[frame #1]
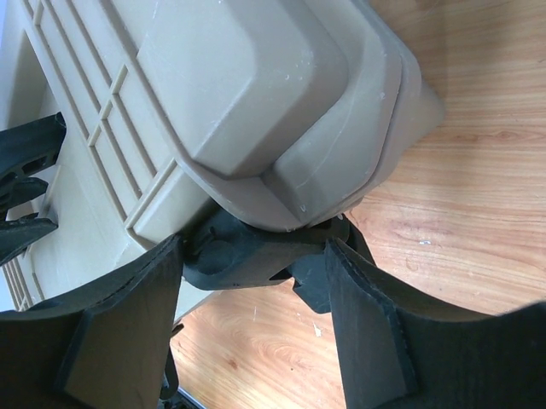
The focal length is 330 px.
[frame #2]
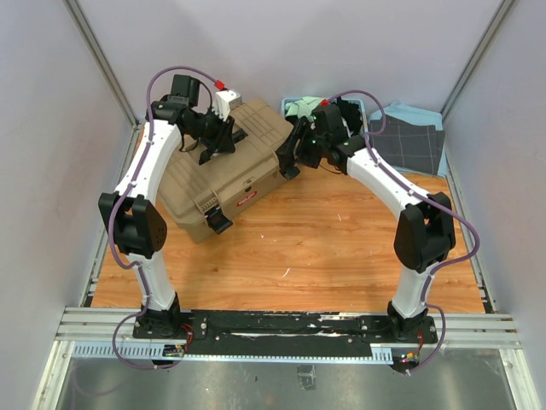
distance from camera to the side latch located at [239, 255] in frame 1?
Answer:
It's about 0.115 m away.
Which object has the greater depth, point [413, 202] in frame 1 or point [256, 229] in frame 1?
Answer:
I'd go with point [413, 202] in frame 1.
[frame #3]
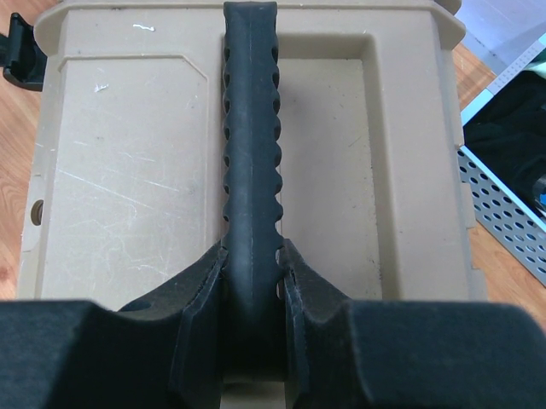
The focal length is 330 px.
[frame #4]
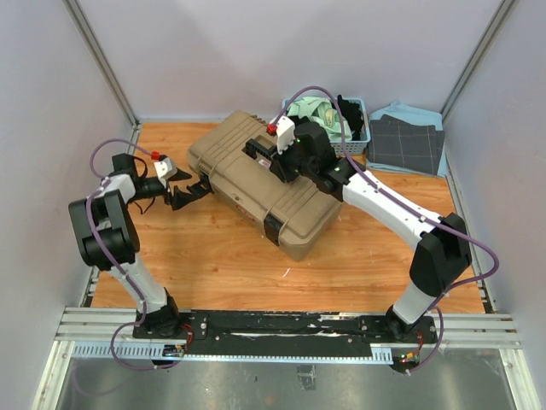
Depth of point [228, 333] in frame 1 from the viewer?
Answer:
It's roughly 0.461 m from the lens.
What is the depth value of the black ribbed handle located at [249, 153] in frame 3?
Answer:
Roughly 0.111 m from the viewpoint.
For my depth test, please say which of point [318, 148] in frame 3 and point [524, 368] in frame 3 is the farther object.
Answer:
The more distant is point [318, 148] in frame 3.
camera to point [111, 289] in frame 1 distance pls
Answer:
Estimated at 0.087 m.
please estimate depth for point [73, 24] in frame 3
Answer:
0.167 m.
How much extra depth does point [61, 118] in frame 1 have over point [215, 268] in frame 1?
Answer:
About 0.061 m.
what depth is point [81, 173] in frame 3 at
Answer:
That's 0.156 m.
